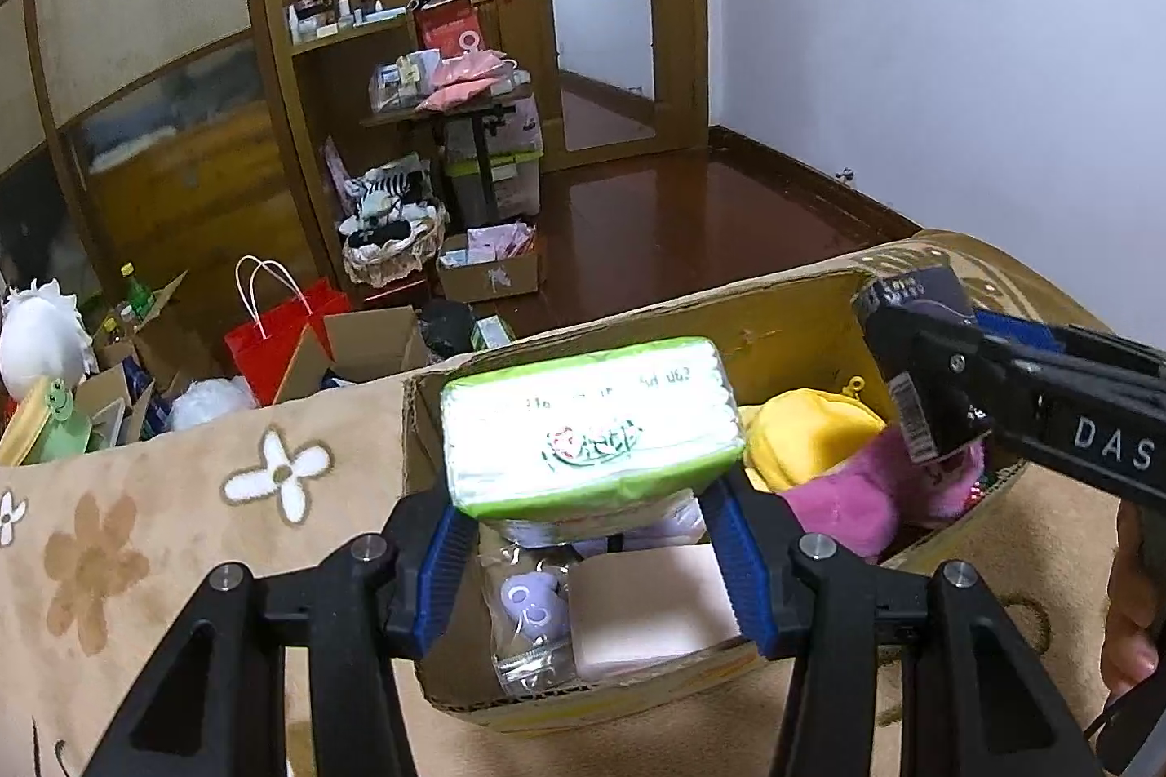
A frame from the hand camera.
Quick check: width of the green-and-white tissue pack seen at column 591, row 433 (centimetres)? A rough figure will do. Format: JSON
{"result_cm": 3}
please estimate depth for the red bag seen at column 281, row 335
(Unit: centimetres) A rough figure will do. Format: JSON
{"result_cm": 69}
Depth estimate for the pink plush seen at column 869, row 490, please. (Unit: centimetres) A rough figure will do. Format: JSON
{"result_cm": 16}
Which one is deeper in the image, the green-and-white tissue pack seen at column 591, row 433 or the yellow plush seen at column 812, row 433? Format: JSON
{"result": "yellow plush"}
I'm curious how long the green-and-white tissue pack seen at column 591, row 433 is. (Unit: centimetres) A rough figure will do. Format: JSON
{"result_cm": 5}
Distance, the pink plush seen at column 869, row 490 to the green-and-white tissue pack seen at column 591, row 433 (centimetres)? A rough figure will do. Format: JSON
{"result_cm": 14}
